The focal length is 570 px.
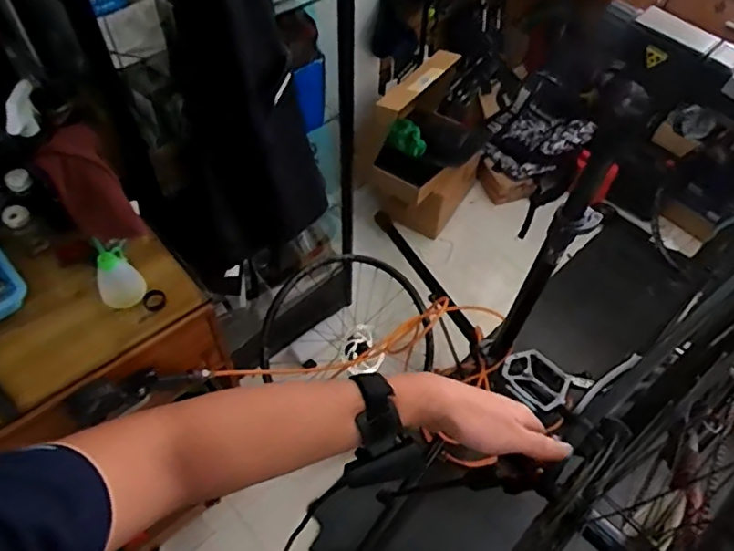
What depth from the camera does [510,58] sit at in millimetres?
2591

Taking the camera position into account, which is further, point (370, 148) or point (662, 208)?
point (662, 208)

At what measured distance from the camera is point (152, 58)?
0.91 meters

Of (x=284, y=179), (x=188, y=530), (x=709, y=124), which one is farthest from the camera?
(x=709, y=124)

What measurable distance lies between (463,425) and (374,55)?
5.874 ft

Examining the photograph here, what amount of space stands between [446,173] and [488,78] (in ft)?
1.80

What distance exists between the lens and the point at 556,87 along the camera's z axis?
90.28 inches

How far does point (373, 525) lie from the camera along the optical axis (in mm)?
1428

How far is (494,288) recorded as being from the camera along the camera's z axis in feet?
7.78

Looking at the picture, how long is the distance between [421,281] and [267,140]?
1299 mm

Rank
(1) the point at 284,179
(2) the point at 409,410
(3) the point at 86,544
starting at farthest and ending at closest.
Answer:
(1) the point at 284,179 → (2) the point at 409,410 → (3) the point at 86,544

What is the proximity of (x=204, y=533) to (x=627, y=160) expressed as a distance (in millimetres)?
1949

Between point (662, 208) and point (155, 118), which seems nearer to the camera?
point (155, 118)

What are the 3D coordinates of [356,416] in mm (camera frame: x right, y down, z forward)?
(-9, 116, 466)

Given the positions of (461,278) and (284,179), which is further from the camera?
(461,278)

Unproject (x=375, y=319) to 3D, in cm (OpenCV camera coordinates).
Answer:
(2.4, 12.9, 165.1)

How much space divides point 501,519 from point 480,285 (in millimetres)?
1106

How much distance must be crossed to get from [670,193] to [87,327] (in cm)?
204.3

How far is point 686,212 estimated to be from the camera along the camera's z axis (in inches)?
84.27

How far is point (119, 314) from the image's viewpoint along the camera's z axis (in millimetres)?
921

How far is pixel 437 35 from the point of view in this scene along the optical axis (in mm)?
2177

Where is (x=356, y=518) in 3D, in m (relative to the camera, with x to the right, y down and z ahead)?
(-0.026, 0.640, 1.490)

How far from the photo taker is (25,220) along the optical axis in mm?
912
